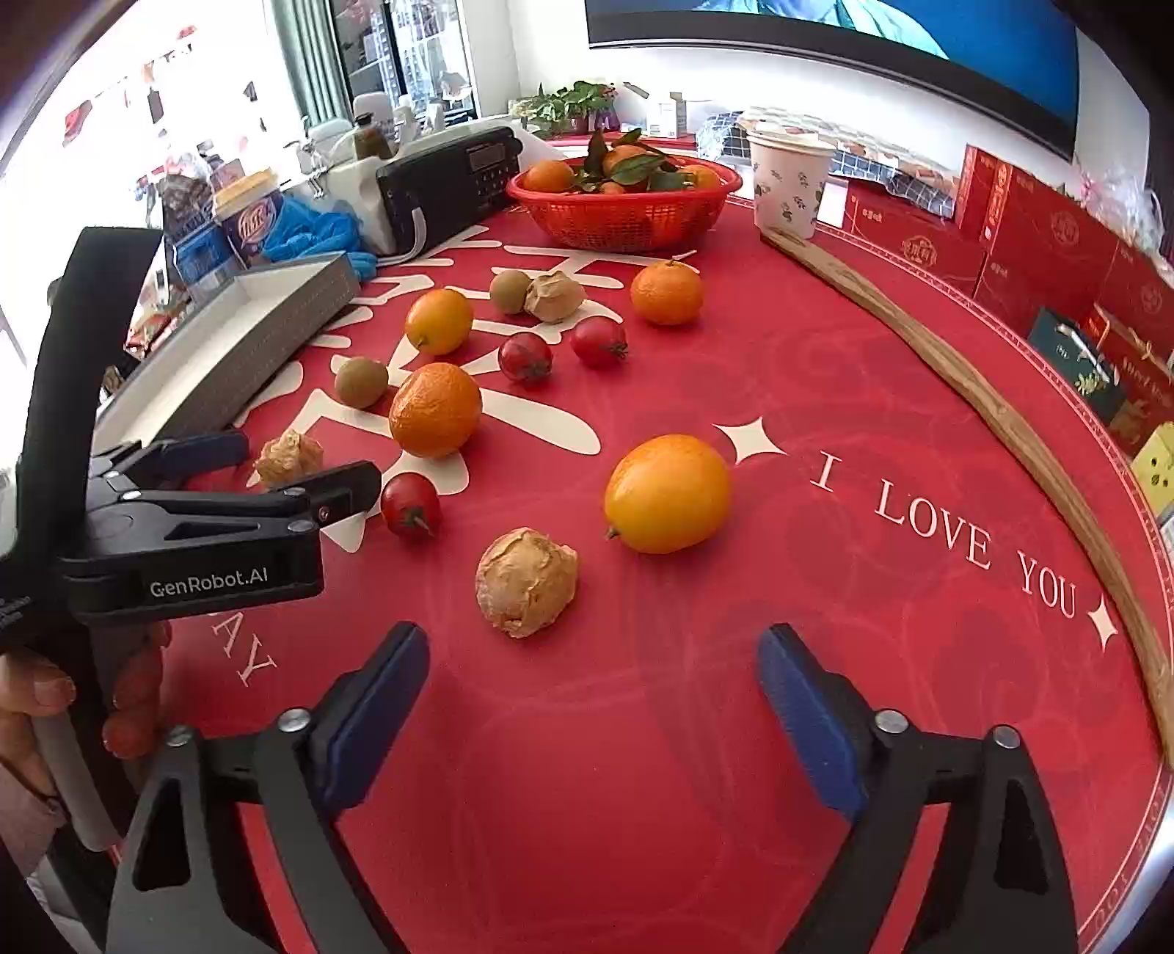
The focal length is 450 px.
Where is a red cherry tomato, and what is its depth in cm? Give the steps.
Location: (409, 501)
Edges: (411, 472), (411, 539)
Size in pixels = 539 − 472 = 67 px
Physical size ≈ 2.2 cm
Depth = focal length × physical size ÷ size in pixels = 450 × 2.2 ÷ 67 = 14.8 cm
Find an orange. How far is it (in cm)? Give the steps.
Location: (434, 415)
Edges: (404, 450), (466, 373)
Size in pixels = √((466 − 404)² + (450 − 373)²) = 99 px
Physical size ≈ 3.6 cm
Depth = focal length × physical size ÷ size in pixels = 450 × 3.6 ÷ 99 = 16.4 cm
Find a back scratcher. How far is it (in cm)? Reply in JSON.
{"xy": [943, 359], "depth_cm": 18.1}
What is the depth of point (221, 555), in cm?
8.3
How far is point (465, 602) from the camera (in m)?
0.136
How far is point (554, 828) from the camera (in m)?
0.094
